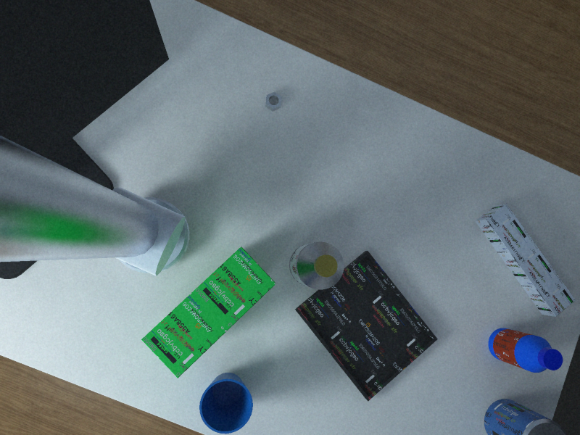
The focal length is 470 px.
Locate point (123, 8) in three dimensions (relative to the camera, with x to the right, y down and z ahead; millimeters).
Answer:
(-183, -229, 516)

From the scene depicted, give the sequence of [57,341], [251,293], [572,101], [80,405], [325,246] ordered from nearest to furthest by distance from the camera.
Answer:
[251,293]
[325,246]
[57,341]
[80,405]
[572,101]

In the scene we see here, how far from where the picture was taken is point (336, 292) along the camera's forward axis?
0.770 m

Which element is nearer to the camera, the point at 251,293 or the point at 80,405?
the point at 251,293

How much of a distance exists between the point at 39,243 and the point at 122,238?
16.6cm

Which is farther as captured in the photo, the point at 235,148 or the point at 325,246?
the point at 235,148

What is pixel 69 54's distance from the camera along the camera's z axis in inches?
20.15

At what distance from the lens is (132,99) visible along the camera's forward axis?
76.4 centimetres

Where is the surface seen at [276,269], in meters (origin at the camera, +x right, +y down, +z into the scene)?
(-0.022, 0.084, 0.765)

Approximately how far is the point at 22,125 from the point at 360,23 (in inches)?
53.30

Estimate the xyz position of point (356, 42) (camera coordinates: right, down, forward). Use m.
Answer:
(0.231, -0.609, 1.637)

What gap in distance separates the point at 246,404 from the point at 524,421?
41.1 cm

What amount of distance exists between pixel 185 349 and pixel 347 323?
315mm

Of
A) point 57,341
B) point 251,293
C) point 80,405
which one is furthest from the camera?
point 80,405

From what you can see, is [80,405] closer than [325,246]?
No

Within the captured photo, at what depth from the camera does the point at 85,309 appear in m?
0.726

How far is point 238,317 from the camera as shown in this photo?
54.7 centimetres

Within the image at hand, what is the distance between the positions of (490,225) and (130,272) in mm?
588

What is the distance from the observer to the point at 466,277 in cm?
80.1

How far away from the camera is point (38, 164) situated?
25.5 cm

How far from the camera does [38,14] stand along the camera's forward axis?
1.405 feet

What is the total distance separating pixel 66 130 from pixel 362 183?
45.9 centimetres

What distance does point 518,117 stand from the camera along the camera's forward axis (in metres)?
1.682
